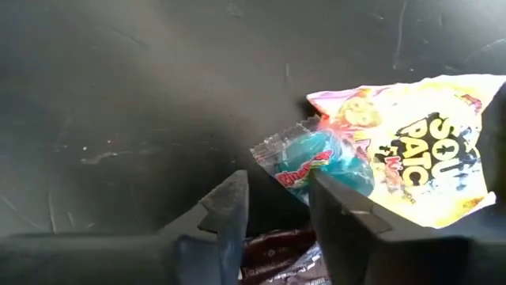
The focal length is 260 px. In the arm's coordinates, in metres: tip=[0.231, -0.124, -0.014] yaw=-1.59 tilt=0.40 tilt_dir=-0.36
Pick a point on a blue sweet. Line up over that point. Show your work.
Blue sweet: at (321, 161)
Spot straight below the gripper: (276, 185)
Error right in the picture ≈ 0.015 m
Error up in the picture ≈ 0.011 m
Picture right, in the arm's axes = (cos(yaw), sin(yaw)) = (cos(-1.59), sin(-1.59)) = (-0.019, -1.000)
Picture up, in the arm's axes = (-sin(yaw), cos(yaw)) = (1.000, -0.019)
Move = error right · picture right + error up · picture up = 0.015 · (-0.019, -1.000) + 0.011 · (1.000, -0.019) = (0.011, -0.015) m
Target = tip + move = (0.231, -0.124) + (0.011, -0.015) = (0.242, -0.139) m
Distance to move = √(0.011² + (-0.015)²) = 0.019 m
Lined up before the move (within 0.02 m)? 0.019 < 0.02, so yes
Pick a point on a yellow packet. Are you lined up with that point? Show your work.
Yellow packet: at (418, 150)
Spot straight below the gripper: (276, 185)
Error right in the picture ≈ 0.057 m
Error up in the picture ≈ 0.015 m
Picture right, in the arm's axes = (cos(yaw), sin(yaw)) = (cos(-1.59), sin(-1.59)) = (-0.019, -1.000)
Picture up, in the arm's axes = (-sin(yaw), cos(yaw)) = (1.000, -0.019)
Move = error right · picture right + error up · picture up = 0.057 · (-0.019, -1.000) + 0.015 · (1.000, -0.019) = (0.014, -0.057) m
Target = tip + move = (0.231, -0.124) + (0.014, -0.057) = (0.245, -0.181) m
Distance to move = √(0.014² + (-0.057)²) = 0.059 m
Lined up (within 0.02 m)? 0.059 ≥ 0.02, so no
